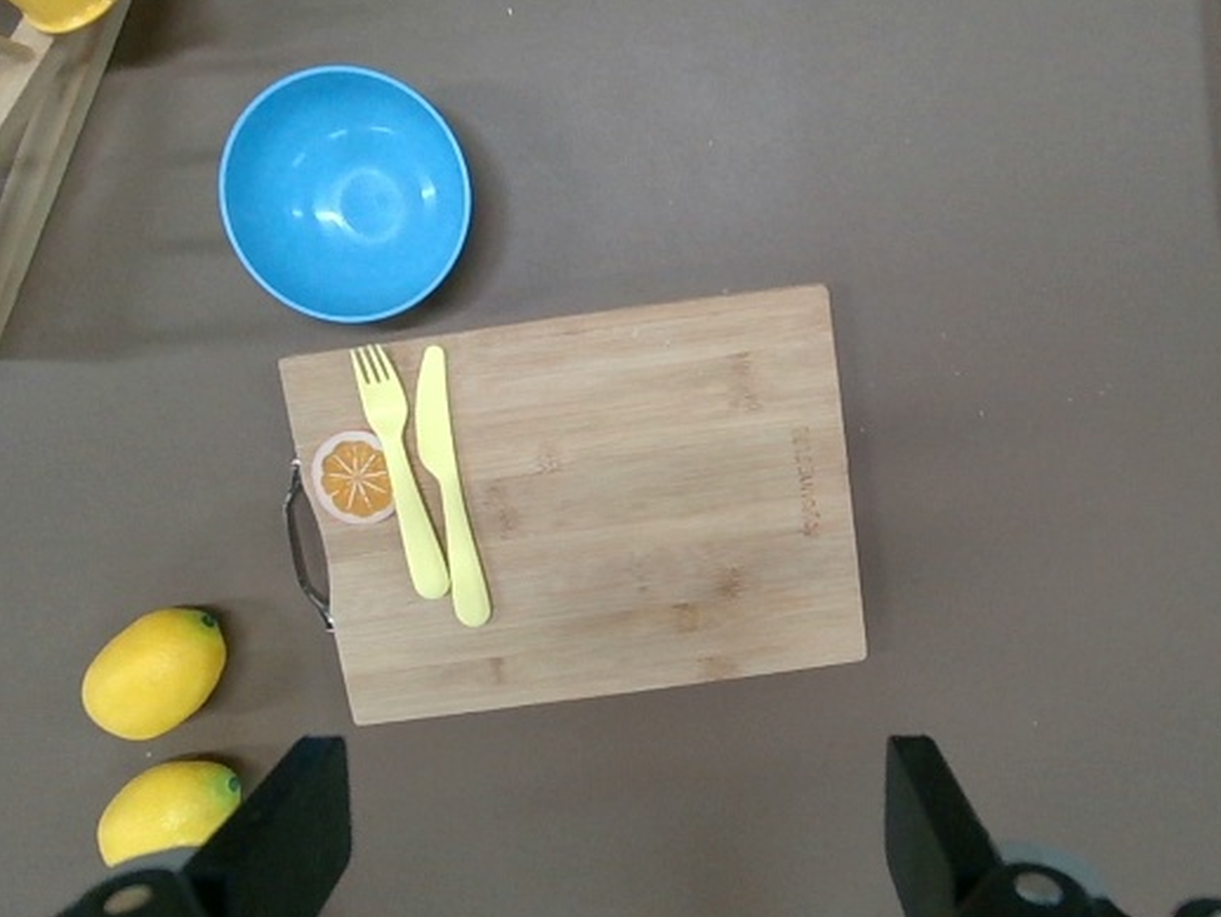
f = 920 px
Query: The orange @ (352, 484): how wide? (Unit: inches) No need to be exact.
Result: 2in
Query: Guess how far the orange @ (352, 484) is from the lens. (Unit: inches) No need to be exact.
Result: 22in
Query: If I'm looking through this camera, how far away is the cutting board @ (656, 453)? (Unit: inches) No need to be exact.
Result: 22in
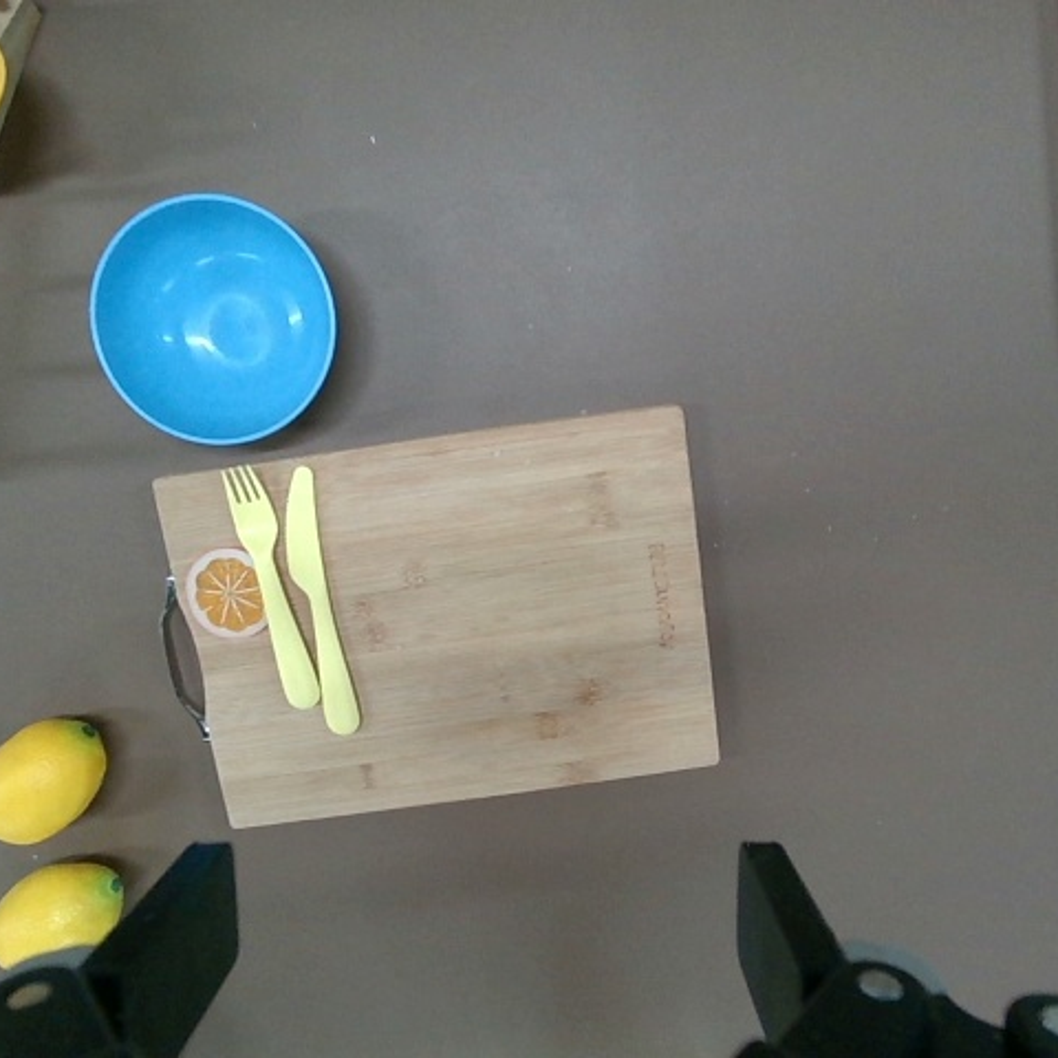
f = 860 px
Query: Guess how far the orange @ (223, 594) is from the lens. (Unit: inches) No need to be exact.
Result: 21in
Query: If I'm looking through this camera, how far away is the cutting board @ (514, 567)? (Unit: inches) No need to be exact.
Result: 21in
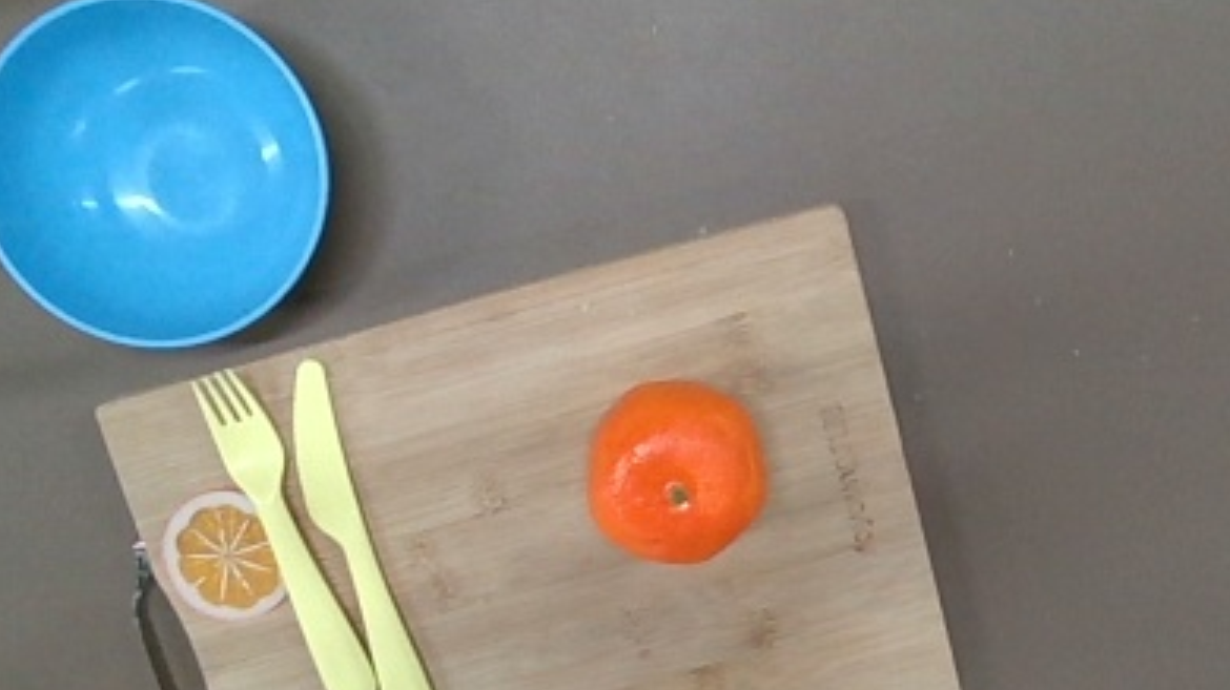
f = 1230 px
Query: Guess how far the orange @ (676, 455) is from the lens. (Unit: inches) No need to be exact.
Result: 18in
Query: If I'm looking through this camera, how far away is the cutting board @ (607, 675)? (Unit: inches) No need to be exact.
Result: 22in
